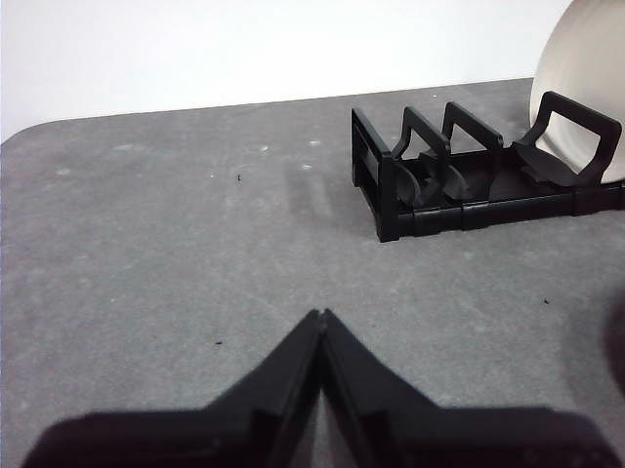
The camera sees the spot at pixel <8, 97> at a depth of 69.5cm.
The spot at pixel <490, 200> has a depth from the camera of 38.2cm.
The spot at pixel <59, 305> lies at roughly 32.8cm from the camera.
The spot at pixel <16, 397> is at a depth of 26.1cm.
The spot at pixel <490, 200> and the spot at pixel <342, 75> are 44.2cm apart.
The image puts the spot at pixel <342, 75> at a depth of 73.9cm.
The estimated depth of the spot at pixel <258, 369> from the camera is 9.4cm.
